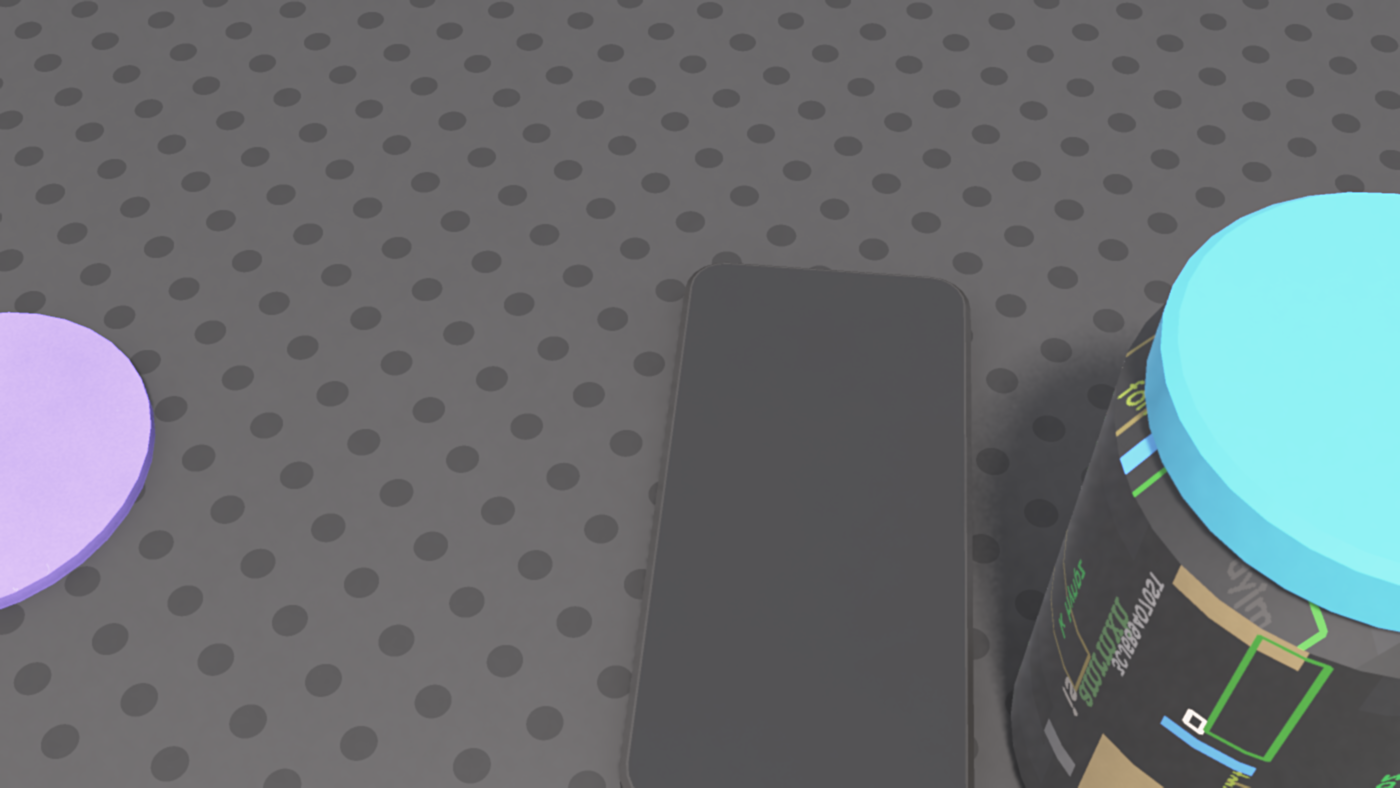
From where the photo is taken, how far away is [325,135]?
17.77 inches

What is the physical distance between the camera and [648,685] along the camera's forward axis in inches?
13.25

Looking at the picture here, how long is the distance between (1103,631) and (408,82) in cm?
28.6

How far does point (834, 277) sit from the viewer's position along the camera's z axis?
1.334 feet

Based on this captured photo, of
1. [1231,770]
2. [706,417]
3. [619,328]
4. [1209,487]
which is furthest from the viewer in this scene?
[619,328]

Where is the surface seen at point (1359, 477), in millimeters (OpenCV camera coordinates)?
(92, 12, 218)

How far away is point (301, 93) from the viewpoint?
46.2cm

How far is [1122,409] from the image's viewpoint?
249mm

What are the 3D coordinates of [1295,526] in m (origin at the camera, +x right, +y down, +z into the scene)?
(0.081, 0.018, 0.214)

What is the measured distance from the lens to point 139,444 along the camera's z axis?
0.38 metres

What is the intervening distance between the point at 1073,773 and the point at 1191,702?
53mm

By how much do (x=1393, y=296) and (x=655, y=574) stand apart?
0.17 meters

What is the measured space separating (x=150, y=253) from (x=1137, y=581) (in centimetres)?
28.9

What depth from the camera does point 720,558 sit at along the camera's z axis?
1.167 ft

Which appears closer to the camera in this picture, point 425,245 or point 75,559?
point 75,559

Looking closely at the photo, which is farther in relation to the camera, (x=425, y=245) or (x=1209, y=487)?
(x=425, y=245)

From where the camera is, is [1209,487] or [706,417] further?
[706,417]

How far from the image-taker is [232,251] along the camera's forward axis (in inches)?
16.71

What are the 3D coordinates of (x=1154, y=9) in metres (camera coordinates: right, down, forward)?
(0.140, -0.119, 0.484)

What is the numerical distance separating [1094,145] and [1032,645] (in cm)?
18.6

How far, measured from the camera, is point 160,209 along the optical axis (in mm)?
434

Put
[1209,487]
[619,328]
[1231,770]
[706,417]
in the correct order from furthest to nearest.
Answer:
1. [619,328]
2. [706,417]
3. [1231,770]
4. [1209,487]

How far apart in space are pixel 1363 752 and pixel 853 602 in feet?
0.42
